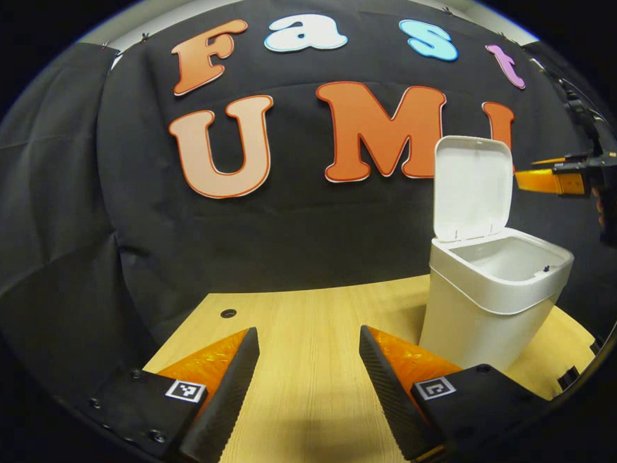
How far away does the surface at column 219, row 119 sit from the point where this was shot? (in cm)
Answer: It's about 48.7 cm away.
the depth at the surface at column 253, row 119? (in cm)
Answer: Estimated at 48.5 cm.
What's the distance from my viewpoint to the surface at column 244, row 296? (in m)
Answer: I'd say 0.695 m.
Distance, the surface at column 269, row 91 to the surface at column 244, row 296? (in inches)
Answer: About 27.4 in apart.
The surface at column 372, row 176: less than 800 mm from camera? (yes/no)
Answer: Yes.
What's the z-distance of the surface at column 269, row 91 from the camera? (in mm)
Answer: About 454 mm.
